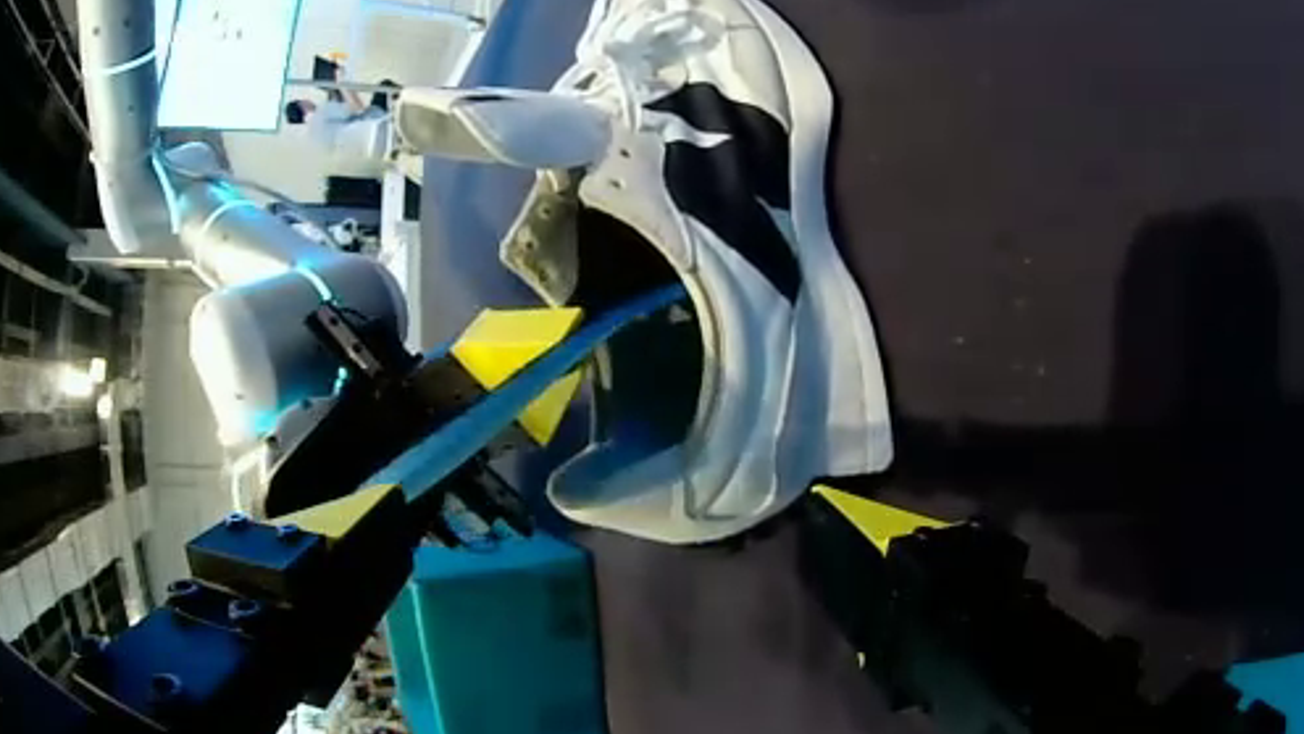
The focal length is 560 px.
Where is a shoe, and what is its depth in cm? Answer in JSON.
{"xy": [703, 153], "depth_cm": 20.0}
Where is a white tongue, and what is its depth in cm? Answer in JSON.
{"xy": [492, 127], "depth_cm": 16.6}
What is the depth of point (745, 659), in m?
0.24
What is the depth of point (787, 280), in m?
0.19
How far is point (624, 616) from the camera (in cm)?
35.2
